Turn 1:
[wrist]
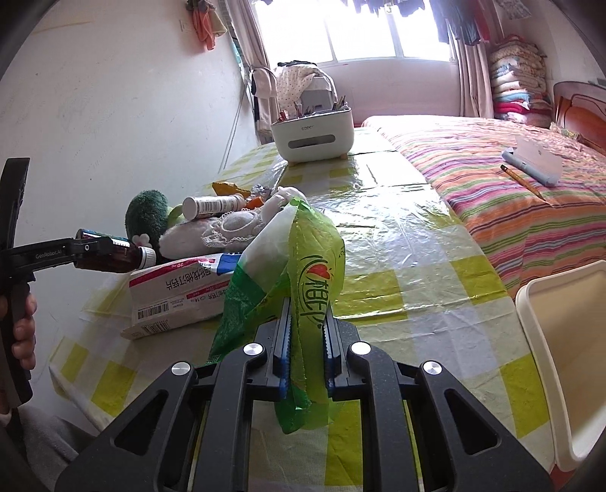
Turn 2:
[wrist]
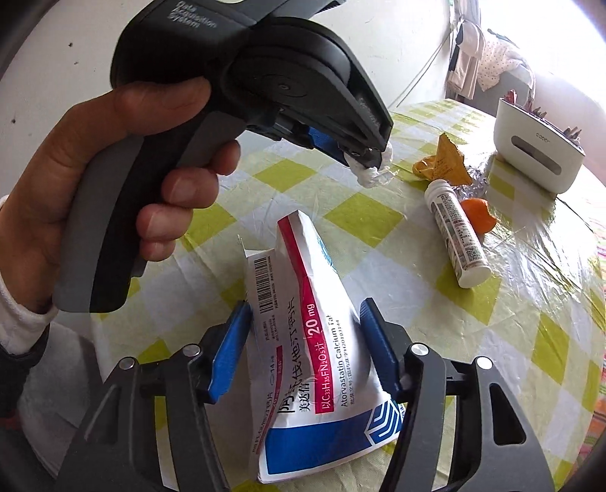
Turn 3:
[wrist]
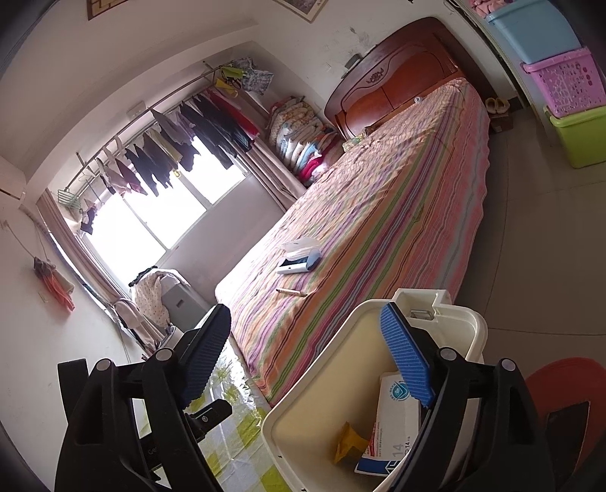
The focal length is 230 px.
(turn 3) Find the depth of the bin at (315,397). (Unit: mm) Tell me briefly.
Around 236 mm.
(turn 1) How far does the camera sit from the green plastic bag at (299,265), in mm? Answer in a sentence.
The camera is 107 mm from the green plastic bag at (299,265).
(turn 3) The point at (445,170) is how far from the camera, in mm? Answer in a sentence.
The point at (445,170) sits about 615 mm away.
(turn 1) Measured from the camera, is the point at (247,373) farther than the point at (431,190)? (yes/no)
no
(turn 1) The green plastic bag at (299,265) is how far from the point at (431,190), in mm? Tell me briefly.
roughly 303 mm
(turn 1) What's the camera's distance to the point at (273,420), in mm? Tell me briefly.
Looks like 111 mm.
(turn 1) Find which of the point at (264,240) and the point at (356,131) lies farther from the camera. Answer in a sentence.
The point at (356,131) is the more distant one.
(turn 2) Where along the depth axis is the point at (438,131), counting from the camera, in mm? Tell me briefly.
About 389 mm from the camera.
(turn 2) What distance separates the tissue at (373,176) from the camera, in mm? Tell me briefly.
Roughly 181 mm.
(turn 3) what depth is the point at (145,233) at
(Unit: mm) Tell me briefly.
Approximately 2392 mm.
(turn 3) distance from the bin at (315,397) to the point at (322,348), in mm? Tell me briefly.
~153 mm
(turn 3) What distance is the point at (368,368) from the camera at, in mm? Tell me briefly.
Looks like 264 mm.
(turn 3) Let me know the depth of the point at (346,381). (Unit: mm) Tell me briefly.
Around 252 mm.
